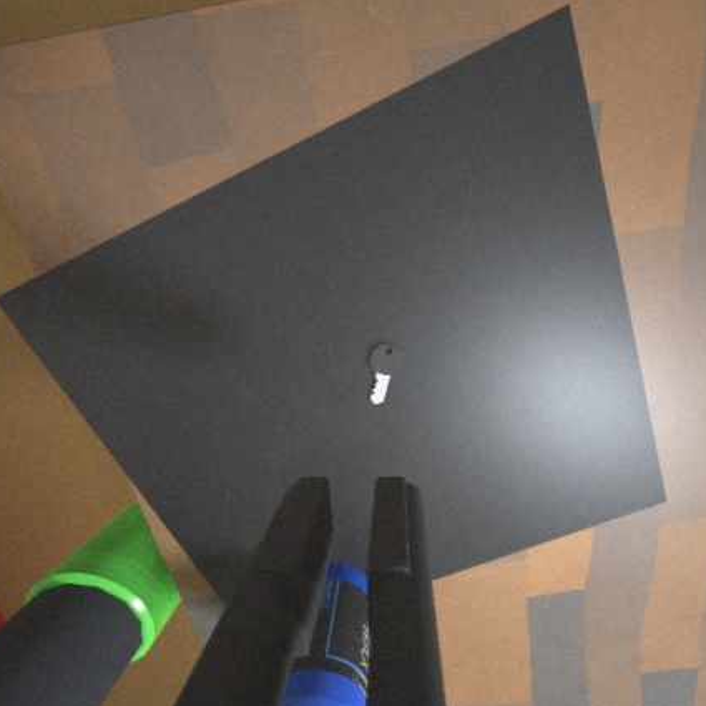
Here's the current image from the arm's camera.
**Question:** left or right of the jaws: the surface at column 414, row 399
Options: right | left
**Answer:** right

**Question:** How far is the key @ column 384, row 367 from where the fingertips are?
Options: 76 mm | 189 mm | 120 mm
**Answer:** 120 mm

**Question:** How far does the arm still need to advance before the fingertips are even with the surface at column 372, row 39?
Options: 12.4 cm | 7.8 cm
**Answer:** 12.4 cm

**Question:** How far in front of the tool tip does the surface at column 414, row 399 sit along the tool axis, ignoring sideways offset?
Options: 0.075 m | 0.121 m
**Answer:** 0.121 m

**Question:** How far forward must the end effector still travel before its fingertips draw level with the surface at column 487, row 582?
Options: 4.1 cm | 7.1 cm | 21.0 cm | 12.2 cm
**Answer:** 12.2 cm

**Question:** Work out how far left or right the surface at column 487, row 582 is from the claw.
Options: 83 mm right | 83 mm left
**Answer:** 83 mm right

